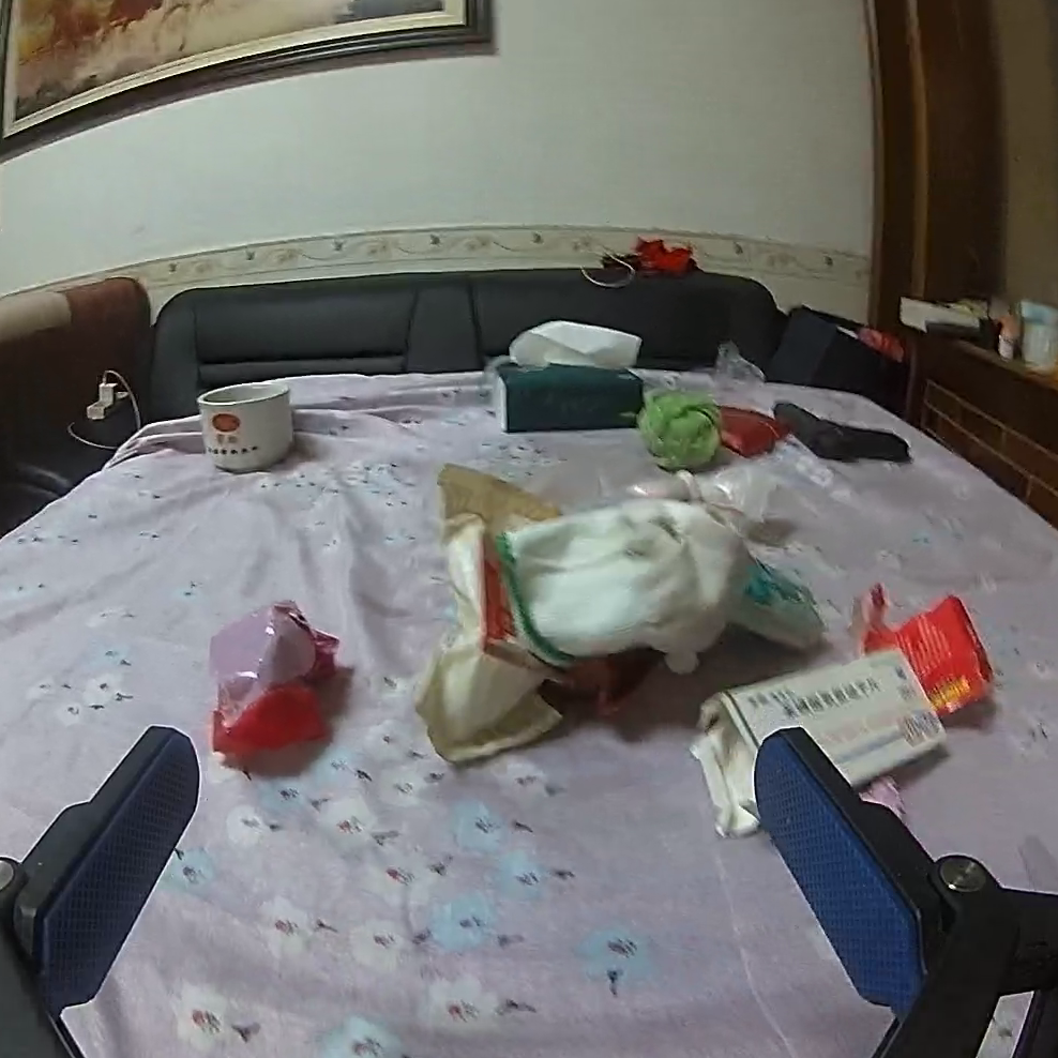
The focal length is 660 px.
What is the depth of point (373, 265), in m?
1.863
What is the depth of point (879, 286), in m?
1.438
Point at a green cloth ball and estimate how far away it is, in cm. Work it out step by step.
Pixel: (681, 425)
Opposite edges: (639, 431), (719, 431)
Apparent size = 719 − 639 = 80 px
Actual size ≈ 7.1 cm
Distance = focal length × actual size ÷ apparent size = 660 × 7.1 ÷ 80 = 58.6 cm
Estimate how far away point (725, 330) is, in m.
1.592
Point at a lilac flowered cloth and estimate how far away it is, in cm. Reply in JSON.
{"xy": [395, 981], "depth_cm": 16.1}
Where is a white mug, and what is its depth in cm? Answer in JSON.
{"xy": [246, 420], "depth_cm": 54.7}
